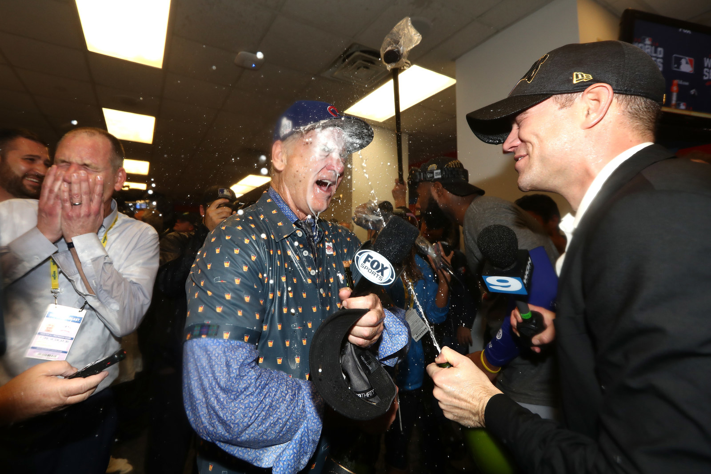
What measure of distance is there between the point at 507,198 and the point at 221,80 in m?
2.87

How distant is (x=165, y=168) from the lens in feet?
7.05

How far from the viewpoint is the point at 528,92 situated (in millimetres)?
1020

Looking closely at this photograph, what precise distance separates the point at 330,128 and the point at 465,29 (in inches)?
99.9

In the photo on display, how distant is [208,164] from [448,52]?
2600mm

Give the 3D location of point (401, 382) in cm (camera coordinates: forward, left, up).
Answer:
(229, -34, -108)

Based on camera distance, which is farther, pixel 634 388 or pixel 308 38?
pixel 308 38

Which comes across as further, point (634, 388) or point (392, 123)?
point (392, 123)

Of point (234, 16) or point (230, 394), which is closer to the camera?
point (230, 394)

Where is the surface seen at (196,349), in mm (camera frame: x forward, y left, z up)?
(797, 412, -292)

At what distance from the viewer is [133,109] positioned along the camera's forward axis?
2221 millimetres

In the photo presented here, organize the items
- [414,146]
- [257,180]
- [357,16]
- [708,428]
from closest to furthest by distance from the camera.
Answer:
[708,428] → [257,180] → [357,16] → [414,146]

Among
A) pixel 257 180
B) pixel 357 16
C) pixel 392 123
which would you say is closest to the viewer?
pixel 257 180

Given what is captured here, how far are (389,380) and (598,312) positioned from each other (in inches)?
21.4

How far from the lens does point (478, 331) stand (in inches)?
126

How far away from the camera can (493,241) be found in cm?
129

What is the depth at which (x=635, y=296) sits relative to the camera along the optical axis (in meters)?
0.56

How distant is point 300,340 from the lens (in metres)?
1.05

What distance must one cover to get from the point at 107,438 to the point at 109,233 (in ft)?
3.28

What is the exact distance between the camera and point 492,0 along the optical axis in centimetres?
264

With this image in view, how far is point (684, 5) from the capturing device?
2.86m

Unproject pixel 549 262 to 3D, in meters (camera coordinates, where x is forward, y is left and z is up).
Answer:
(1.45, -0.91, -0.12)

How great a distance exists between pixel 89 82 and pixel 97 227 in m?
1.34
